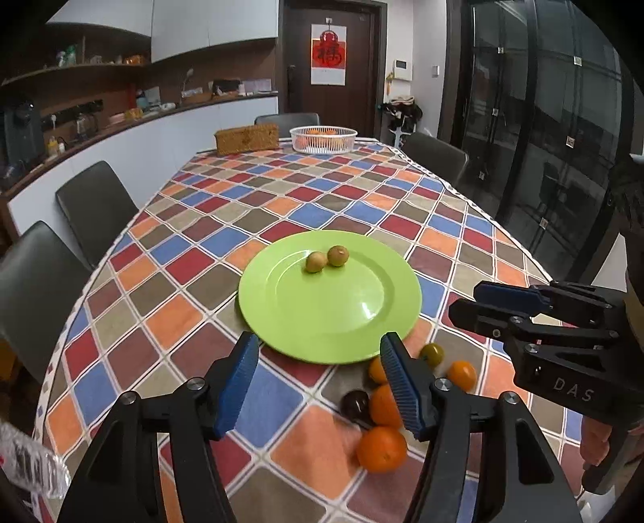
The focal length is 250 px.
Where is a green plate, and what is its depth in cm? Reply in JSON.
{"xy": [334, 315], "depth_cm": 28.0}
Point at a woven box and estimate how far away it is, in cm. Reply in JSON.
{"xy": [260, 136], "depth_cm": 85.0}
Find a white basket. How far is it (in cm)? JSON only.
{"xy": [334, 140], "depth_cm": 82.0}
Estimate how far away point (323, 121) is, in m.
2.119
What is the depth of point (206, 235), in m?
0.413
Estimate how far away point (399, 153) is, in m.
0.873
